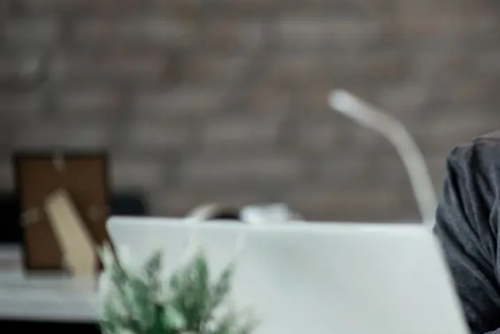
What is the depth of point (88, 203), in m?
4.11
